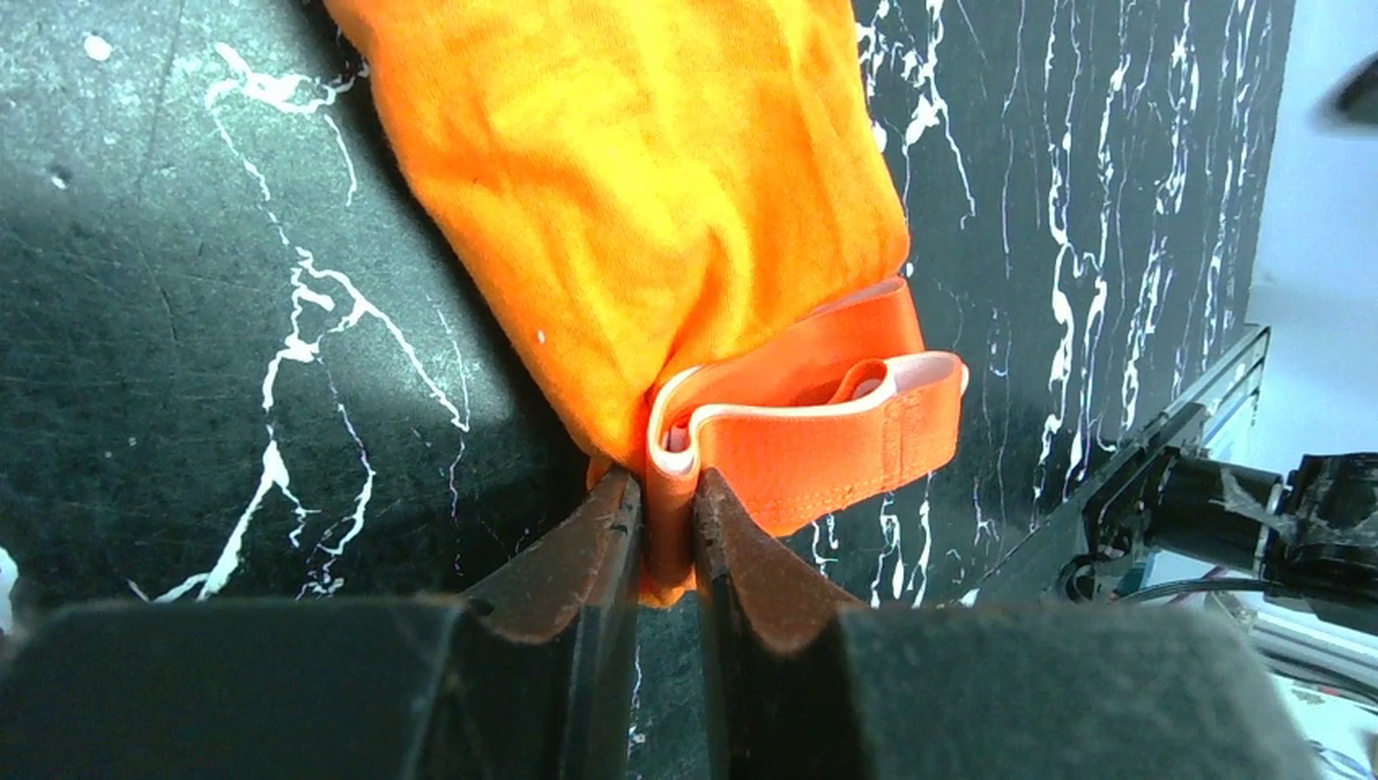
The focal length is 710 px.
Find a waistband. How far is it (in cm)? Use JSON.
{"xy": [811, 429], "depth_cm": 14.1}
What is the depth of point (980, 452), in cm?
28.2
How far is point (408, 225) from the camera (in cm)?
11.8
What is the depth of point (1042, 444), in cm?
32.5
